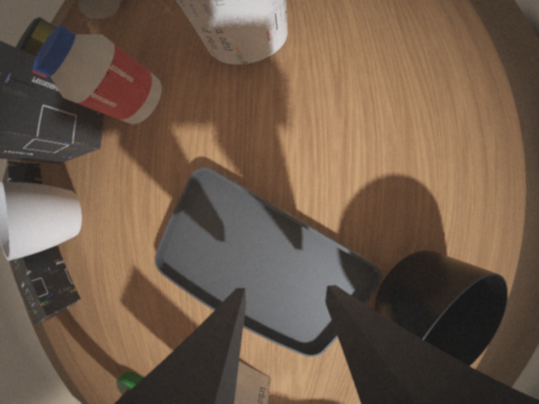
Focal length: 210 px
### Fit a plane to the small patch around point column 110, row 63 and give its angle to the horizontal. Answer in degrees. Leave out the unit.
89

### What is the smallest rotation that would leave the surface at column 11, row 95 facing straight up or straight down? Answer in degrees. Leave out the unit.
90

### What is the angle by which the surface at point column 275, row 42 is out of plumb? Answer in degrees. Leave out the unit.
0

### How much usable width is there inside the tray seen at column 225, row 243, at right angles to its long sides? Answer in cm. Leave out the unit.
8.3

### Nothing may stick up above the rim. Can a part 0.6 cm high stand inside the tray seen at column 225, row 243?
Yes

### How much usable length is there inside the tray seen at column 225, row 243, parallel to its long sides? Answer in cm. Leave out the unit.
14.3

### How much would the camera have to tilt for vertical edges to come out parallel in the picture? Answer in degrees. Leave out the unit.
84

